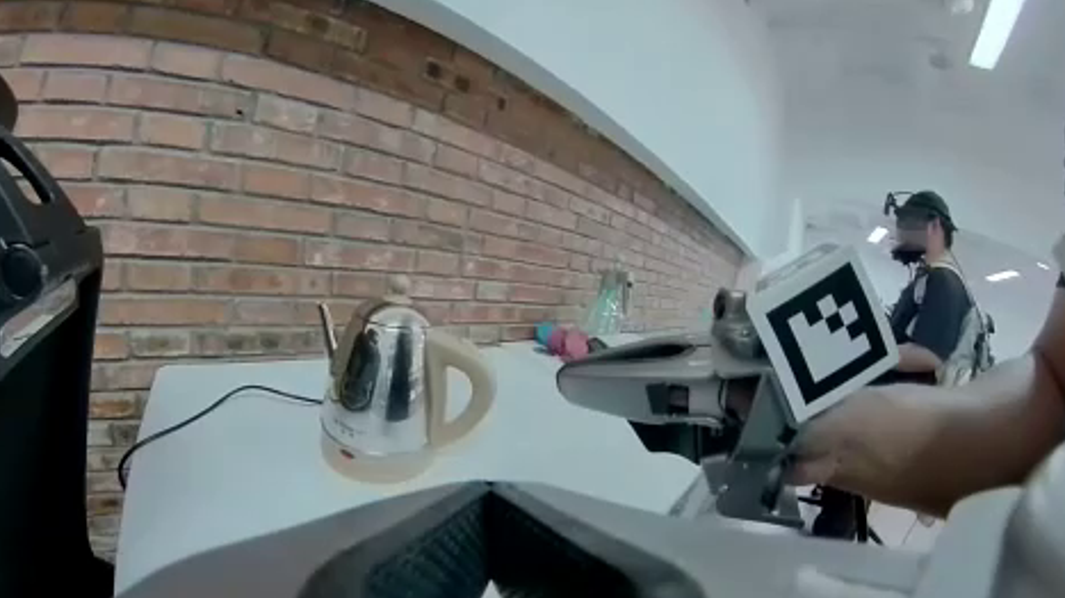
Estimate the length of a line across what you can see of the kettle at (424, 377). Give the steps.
Physical size ≈ 18.5 cm
Endpoints: (332, 379), (492, 377)
Apparent size = √((492 - 332)² + (379 - 377)²) = 160 px
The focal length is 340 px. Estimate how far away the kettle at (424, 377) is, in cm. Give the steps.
Depth = focal length × physical size / apparent size = 340 × 18.5 / 160 = 39.3 cm
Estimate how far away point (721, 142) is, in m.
1.43
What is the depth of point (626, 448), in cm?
57.1
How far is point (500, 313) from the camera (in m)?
0.97
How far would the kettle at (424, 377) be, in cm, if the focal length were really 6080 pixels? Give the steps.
Depth = focal length × physical size / apparent size = 6080 × 18.5 / 160 = 703.0 cm
